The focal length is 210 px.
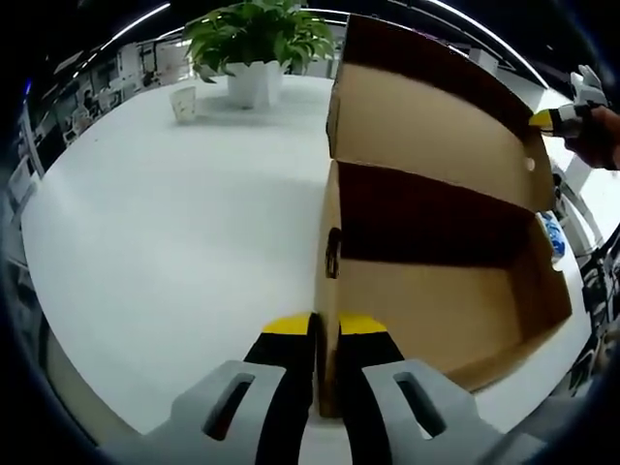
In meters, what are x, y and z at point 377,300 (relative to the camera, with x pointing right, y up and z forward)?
(0.053, -0.065, 0.175)

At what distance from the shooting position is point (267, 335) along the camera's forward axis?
83 millimetres

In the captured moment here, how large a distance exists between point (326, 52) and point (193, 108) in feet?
1.164

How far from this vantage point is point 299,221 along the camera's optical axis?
226 millimetres

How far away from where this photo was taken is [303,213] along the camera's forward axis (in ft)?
0.767

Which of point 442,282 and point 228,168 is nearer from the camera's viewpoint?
point 442,282

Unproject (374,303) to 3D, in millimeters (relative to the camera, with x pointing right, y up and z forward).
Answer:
(50, -67, 173)

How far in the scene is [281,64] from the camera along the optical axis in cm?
28.2

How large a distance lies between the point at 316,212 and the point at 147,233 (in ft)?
0.692

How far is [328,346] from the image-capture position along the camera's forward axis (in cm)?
7.9

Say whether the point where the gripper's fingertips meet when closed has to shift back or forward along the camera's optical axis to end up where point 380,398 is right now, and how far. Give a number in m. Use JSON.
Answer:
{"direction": "back", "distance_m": 0.080}

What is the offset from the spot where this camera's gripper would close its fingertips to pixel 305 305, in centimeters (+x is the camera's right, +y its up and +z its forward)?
(-0.9, -1.4, 4.3)

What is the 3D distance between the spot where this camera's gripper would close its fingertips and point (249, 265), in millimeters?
88

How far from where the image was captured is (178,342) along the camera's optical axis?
5.00 inches

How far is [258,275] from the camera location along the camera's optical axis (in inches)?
7.09

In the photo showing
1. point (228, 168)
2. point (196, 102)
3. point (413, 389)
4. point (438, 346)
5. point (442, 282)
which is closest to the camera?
point (413, 389)

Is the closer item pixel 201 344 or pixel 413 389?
pixel 413 389

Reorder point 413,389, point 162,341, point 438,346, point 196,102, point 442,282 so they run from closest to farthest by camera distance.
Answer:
point 413,389 < point 162,341 < point 438,346 < point 442,282 < point 196,102

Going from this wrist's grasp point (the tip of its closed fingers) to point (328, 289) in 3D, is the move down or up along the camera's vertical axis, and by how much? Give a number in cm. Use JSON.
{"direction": "up", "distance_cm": 2.1}

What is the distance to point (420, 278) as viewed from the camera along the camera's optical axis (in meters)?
0.192

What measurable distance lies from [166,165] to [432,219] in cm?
39.1

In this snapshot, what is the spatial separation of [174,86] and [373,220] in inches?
48.98

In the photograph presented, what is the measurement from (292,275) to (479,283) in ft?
0.738

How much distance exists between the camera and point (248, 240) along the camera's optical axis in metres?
0.201

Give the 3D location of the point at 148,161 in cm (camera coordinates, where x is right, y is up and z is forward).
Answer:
(-31.9, 12.8, 27.4)

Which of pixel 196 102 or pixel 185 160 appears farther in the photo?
pixel 196 102

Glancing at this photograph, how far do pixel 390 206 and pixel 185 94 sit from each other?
0.496m
